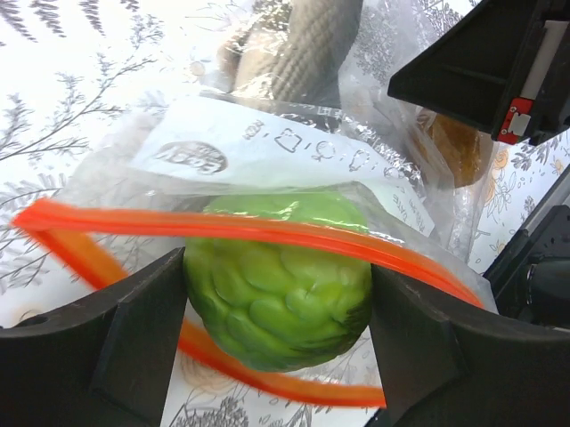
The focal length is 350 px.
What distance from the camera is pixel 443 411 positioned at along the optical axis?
76 mm

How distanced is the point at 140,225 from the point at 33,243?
7.5 cm

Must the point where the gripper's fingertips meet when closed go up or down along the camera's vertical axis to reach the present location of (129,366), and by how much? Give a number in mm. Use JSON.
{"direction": "down", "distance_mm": 20}

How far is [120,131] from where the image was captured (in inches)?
6.83

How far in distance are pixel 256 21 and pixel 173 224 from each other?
0.148 m

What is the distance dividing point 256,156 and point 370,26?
16.6cm

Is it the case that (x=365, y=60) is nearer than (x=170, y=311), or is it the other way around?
(x=170, y=311)

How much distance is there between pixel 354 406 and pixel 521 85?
200 mm

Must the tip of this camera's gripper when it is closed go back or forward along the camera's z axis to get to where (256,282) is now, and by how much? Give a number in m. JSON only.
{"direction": "back", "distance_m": 0.038}

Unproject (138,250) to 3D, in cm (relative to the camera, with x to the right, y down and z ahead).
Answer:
(-6.9, 1.7, 17.3)

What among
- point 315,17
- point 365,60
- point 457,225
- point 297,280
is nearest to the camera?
point 297,280

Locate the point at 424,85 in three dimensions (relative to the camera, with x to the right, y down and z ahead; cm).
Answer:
(8.5, -7.6, 20.2)

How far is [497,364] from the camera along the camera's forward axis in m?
0.057

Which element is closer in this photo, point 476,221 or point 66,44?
point 66,44

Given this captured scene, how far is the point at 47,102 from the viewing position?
0.525 feet

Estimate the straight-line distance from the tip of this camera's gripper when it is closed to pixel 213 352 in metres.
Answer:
0.068

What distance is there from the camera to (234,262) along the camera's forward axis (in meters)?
0.116

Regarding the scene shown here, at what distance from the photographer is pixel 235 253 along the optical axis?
0.383ft

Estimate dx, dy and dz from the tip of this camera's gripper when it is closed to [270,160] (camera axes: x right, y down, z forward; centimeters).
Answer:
(-0.2, -4.4, 1.3)

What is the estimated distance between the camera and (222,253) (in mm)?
119

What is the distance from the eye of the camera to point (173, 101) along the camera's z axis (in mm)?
186

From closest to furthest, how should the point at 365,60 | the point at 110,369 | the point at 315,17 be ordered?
the point at 110,369, the point at 315,17, the point at 365,60

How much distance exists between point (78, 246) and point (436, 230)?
233 millimetres

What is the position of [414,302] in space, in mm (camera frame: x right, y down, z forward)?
(35, 22, 90)

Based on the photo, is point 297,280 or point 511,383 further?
point 297,280

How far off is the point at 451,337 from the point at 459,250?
0.238 m

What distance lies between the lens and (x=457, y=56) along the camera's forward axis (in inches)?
7.18
